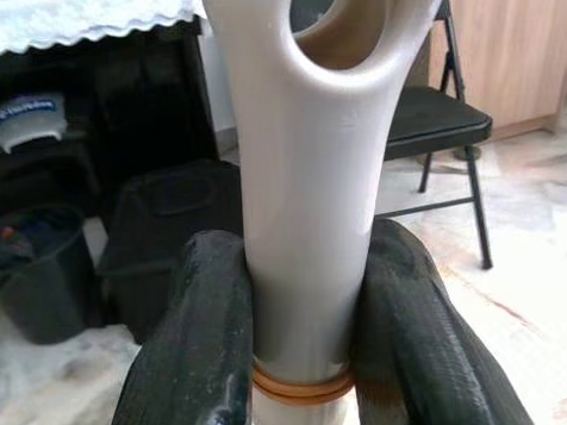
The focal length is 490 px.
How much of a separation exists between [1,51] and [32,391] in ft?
2.420

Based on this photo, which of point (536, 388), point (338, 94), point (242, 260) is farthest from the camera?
point (536, 388)

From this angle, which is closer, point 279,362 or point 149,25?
point 279,362

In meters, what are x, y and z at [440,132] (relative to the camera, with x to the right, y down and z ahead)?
(0.318, -0.162, 1.004)

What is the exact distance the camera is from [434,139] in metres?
1.001

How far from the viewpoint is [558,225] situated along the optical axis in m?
1.301

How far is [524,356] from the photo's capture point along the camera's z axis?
0.984 m

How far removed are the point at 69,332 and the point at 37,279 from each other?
0.181 m

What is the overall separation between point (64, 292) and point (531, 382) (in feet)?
3.229

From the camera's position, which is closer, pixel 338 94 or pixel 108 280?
pixel 338 94

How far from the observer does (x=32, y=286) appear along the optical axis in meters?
1.013

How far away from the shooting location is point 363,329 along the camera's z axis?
0.086 m

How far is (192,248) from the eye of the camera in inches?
3.90

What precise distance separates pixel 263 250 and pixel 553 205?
4.945 feet

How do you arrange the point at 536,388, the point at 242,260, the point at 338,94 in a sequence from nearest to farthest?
the point at 338,94, the point at 242,260, the point at 536,388

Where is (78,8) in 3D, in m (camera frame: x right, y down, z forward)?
(-0.449, -0.445, 1.051)

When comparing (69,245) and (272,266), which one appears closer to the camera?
(272,266)

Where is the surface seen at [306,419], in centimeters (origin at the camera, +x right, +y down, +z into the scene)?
(0.5, 4.1, 9.5)

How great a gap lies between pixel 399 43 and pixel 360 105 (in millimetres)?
10

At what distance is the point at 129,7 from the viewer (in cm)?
107.9

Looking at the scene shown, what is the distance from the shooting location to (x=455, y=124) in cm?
102.2

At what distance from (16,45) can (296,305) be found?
1.187 m

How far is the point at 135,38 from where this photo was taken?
1.116 metres
